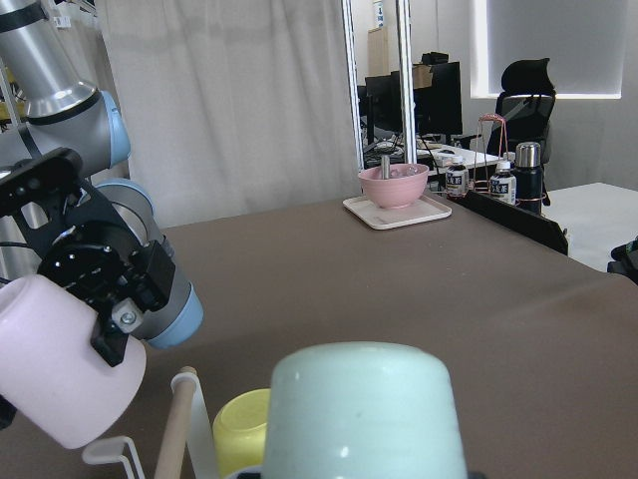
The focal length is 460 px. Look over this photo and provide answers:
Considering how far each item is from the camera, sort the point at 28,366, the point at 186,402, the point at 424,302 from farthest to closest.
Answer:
1. the point at 424,302
2. the point at 186,402
3. the point at 28,366

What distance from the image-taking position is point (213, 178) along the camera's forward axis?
1.957 metres

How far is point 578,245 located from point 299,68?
1.296 metres

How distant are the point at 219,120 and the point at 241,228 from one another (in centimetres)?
79.0

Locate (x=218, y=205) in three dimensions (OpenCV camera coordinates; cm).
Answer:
(-43.7, -14.2, 198.5)

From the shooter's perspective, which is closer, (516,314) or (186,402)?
(186,402)

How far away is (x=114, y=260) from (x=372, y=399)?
289mm

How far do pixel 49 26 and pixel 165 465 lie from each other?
59.9 cm

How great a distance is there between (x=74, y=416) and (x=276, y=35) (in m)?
1.874

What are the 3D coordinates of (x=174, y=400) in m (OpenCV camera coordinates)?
(-0.096, 0.108, 0.305)

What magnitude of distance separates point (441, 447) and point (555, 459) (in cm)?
41.6

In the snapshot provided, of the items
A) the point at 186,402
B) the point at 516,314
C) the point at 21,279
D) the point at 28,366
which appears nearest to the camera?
the point at 28,366

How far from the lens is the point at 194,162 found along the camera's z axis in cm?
193.1

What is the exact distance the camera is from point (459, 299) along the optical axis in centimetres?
75.4

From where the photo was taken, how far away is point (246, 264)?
1.024 meters

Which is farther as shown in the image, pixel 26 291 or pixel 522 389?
pixel 522 389

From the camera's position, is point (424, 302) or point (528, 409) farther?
point (424, 302)

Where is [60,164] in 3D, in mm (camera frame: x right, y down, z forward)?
(-191, -54, 339)

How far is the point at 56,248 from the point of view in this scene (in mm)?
350

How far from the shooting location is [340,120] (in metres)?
1.996

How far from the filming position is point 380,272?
2.927 feet

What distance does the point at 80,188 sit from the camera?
36.2 centimetres

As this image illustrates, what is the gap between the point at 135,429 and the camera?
0.551 metres
